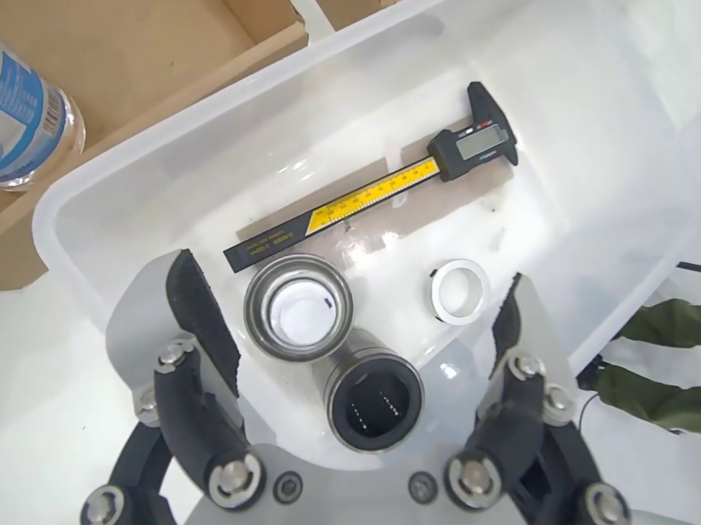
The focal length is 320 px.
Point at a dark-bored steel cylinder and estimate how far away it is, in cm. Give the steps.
Location: (372, 399)
Opposite edges: (331, 426), (404, 360)
Size in the image = √((404 - 331)² + (426 - 360)²) = 98 px
Physical size ≈ 4.7 cm
Distance from the camera = focal length · physical size / size in the image = 320 · 4.7 / 98 = 15.3 cm
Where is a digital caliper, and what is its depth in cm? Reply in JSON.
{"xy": [389, 187], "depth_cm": 22.4}
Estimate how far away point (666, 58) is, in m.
0.33
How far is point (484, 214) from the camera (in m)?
0.26
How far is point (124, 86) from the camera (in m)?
0.19
